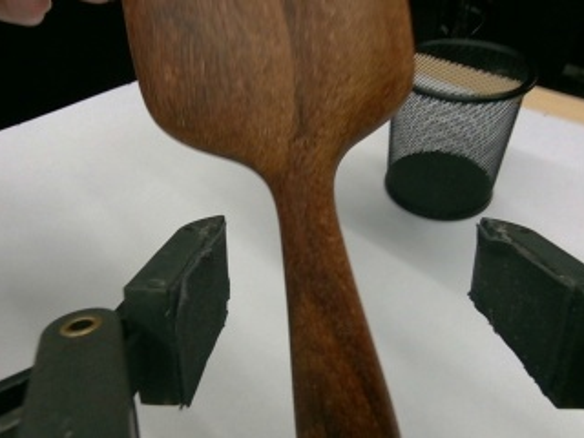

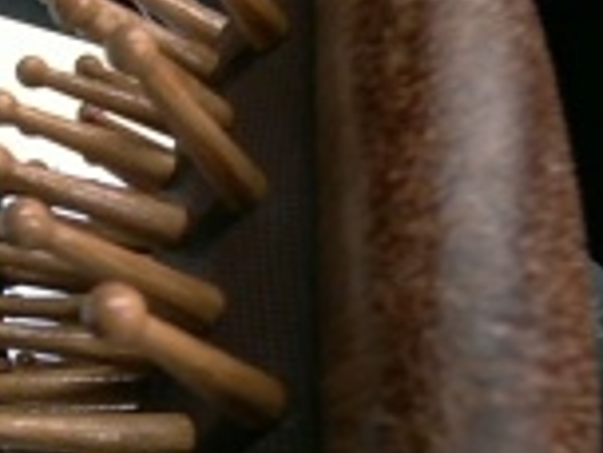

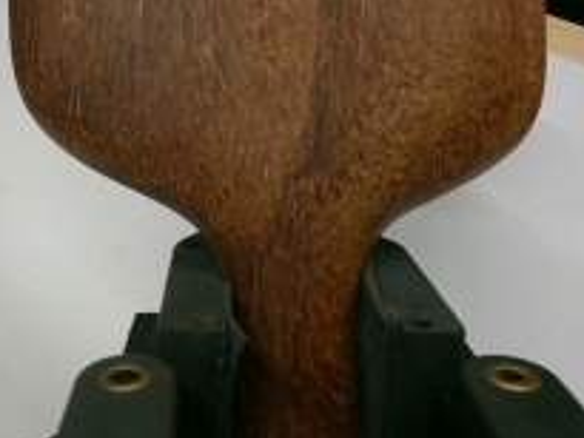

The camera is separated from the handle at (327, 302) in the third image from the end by 10.9 cm.
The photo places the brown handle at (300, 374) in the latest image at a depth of 8.1 cm.
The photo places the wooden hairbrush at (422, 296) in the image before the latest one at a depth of 5.5 cm.
